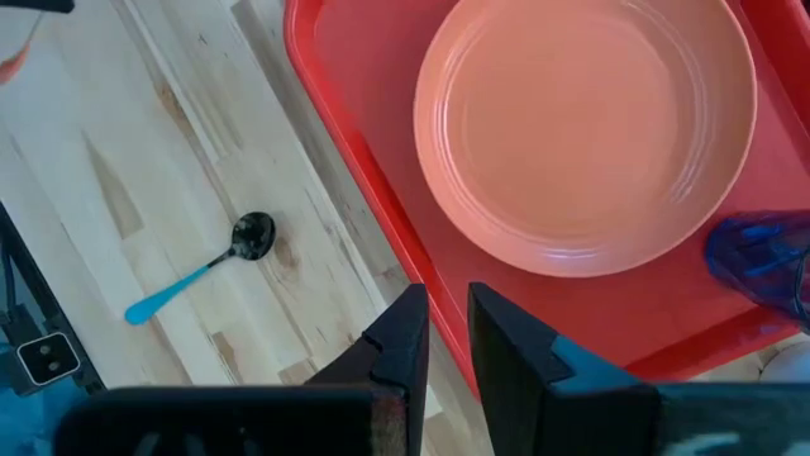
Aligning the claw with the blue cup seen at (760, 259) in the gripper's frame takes 22cm right and 6cm down.
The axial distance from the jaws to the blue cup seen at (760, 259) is 15cm.
